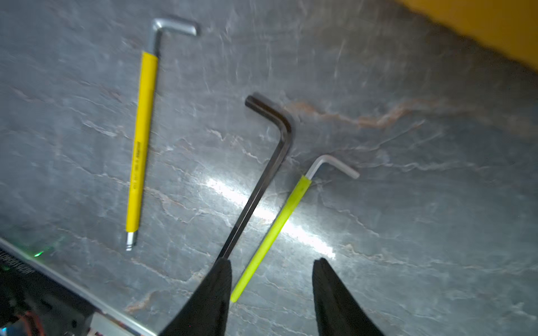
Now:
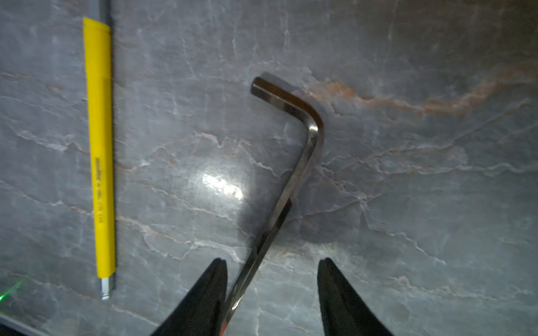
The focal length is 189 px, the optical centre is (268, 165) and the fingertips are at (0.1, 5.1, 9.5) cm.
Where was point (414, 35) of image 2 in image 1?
[351, 75]
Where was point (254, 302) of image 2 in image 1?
[239, 260]
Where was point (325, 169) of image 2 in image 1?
[293, 160]
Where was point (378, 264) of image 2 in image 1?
[331, 234]
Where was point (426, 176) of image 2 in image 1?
[362, 169]
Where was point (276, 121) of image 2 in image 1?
[261, 125]
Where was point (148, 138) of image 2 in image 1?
[174, 131]
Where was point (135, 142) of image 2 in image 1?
[164, 133]
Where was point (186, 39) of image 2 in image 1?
[205, 68]
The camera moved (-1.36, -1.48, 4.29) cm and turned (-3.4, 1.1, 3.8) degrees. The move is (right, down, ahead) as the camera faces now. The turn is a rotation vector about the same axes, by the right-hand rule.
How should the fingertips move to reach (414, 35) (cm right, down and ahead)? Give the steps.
In image 1: (351, 75)
Lens distortion: small
With the camera's turn undone = (351, 75) rotated by (3.4, -1.1, -3.8) degrees = (343, 56)
Parallax in x = 343 - 414 = -71 px
Pixels from centre = 343 - 268 = 75 px
Depth = (focal length * move right - pixels from centre * move ahead) / parallax = (189 * (-1.36) - 75 * 4.29) / (-71) = (-257.04 - 321.75) / (-71) = -578.79 / (-71) = 8.2 cm
Right of the camera ~ 6.3 cm
Down from the camera ~ -5.2 cm
Offset = (right, down, depth) - fingertips = (6.3, -5.2, 8.2) - (0.1, 5.1, 9.5) = (6.2, -10.3, -1.3) cm
Between the fingers? no
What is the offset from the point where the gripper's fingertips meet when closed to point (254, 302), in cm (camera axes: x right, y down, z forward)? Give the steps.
In image 1: (239, 260)
Lens distortion: small
With the camera's turn undone = (239, 260) rotated by (3.4, -1.1, -3.8) degrees = (242, 248)
Parallax in y = 248 - 302 = -54 px
Pixels from centre = 248 - 165 = 83 px
Depth = (focal length * move down - pixels from centre * move ahead) / parallax = (189 * (-1.48) - 83 * 4.29) / (-54) = (-279.72 - 356.07) / (-54) = -635.79 / (-54) = 11.8 cm
Right of the camera ~ -0.9 cm
Down from the camera ~ 8.0 cm
Offset = (right, down, depth) - fingertips = (-0.9, 8.0, 11.8) - (0.1, 5.1, 9.5) = (-1.0, 2.9, 2.3) cm
Between the fingers? no
